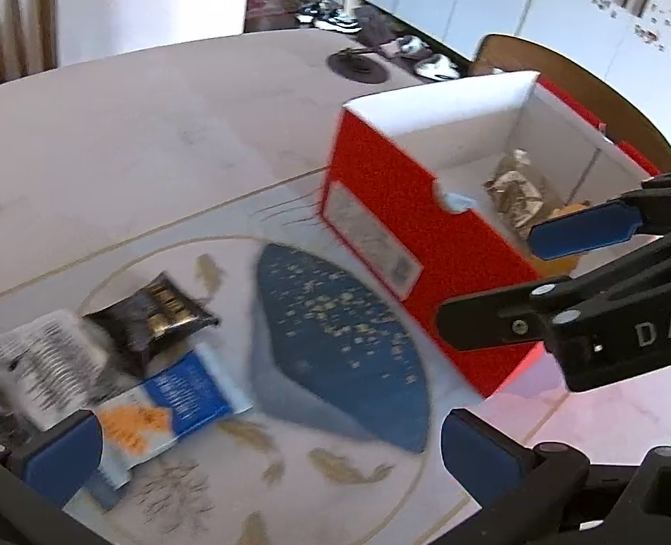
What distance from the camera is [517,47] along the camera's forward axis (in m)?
0.843

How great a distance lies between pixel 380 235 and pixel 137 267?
17.8 centimetres

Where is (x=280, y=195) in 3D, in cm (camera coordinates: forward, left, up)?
(44.9, 4.6, 6.6)

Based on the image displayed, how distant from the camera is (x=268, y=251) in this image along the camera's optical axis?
0.403 meters

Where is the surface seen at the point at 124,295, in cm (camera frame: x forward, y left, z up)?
(34.6, 14.6, -1.5)

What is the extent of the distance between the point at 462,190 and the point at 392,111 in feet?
0.473

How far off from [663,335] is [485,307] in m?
0.069

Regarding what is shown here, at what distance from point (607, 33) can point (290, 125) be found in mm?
1757

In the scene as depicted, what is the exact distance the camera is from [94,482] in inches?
10.08

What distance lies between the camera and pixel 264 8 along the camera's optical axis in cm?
259.3

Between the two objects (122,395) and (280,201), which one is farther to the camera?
(280,201)

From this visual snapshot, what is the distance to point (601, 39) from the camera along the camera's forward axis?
1.697 metres

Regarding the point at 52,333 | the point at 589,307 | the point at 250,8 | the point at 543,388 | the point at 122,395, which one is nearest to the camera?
the point at 589,307

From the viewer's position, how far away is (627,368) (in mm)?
116

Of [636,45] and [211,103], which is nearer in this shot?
[211,103]

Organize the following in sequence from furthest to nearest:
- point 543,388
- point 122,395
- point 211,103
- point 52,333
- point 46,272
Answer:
point 211,103, point 543,388, point 46,272, point 52,333, point 122,395

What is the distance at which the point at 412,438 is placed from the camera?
1.063 feet

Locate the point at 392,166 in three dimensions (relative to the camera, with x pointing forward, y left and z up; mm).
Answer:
(350, -39, 71)

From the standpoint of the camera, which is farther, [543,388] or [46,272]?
[543,388]

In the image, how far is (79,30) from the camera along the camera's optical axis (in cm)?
106.8

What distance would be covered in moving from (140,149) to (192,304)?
20.2cm

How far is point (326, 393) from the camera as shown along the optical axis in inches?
13.08

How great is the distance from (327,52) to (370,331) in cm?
44.3
